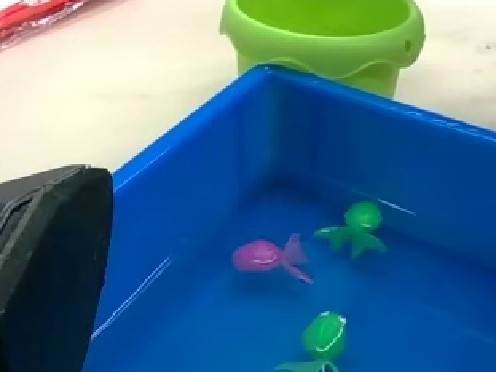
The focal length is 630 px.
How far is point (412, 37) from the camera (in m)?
0.33
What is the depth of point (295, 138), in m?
0.33
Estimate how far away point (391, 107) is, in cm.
29.7
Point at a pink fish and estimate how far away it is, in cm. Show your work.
Location: (254, 257)
Edge pixels: (238, 247), (307, 260)
Apparent span = √((307 − 238)² + (260 − 247)²) = 70 px
Real span ≈ 3.5 cm
Depth = focal length × real span / apparent span = 630 × 3.5 / 70 = 31.5 cm
